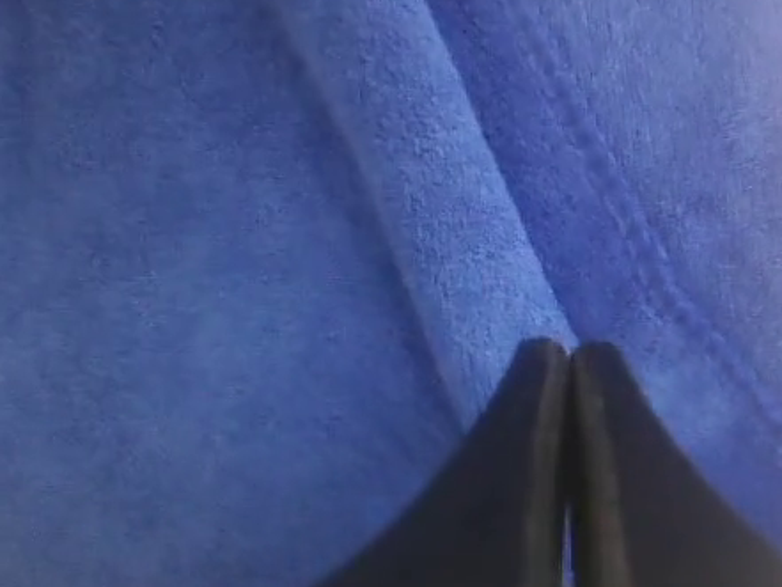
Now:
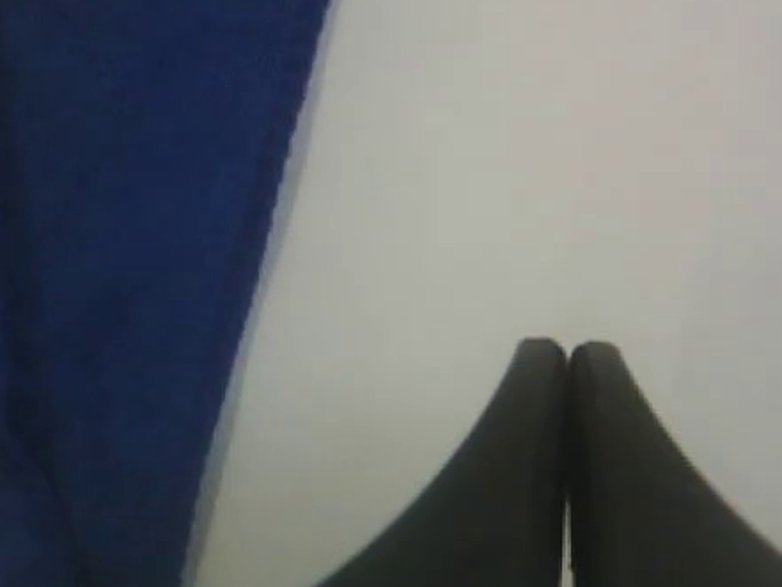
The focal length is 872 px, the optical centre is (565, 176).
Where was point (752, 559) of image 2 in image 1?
on the gripper
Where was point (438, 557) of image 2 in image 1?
on the gripper
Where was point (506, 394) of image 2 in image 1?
on the gripper
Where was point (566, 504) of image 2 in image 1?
on the gripper
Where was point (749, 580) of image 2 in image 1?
on the gripper
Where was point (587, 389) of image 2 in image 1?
on the gripper
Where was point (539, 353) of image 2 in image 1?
on the gripper
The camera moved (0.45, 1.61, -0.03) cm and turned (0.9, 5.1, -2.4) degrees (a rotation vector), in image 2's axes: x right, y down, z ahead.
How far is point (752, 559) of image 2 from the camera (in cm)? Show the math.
Same point in image 1: it moves with the camera, so can't triangulate
Depth by eye ≈ 7.0 cm
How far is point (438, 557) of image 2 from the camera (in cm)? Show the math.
Same point in image 1: it moves with the camera, so can't triangulate
Depth by eye ≈ 6.8 cm
